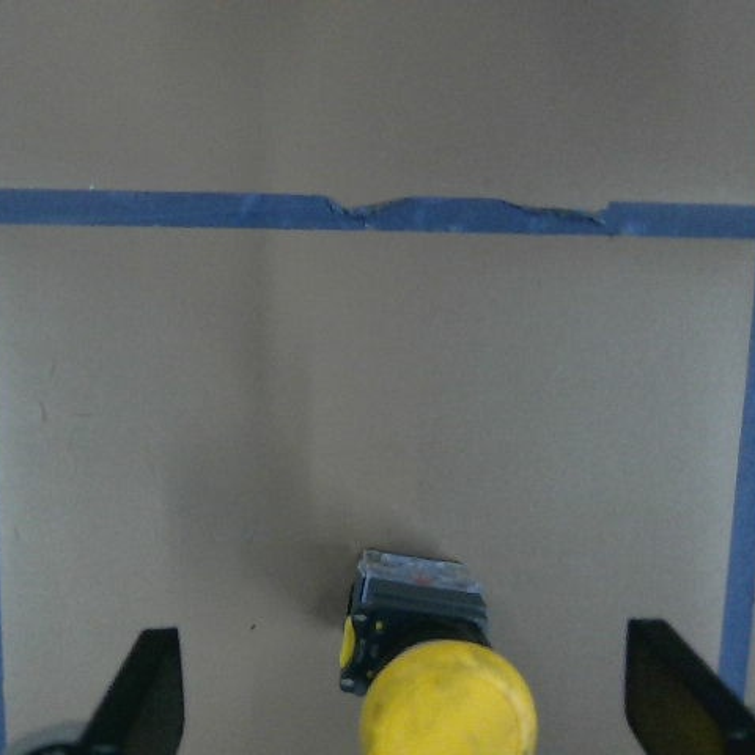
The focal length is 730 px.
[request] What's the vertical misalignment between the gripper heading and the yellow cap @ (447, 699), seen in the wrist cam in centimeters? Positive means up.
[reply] -1.2
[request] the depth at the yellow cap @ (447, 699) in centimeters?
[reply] 15.9
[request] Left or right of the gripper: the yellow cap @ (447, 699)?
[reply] right
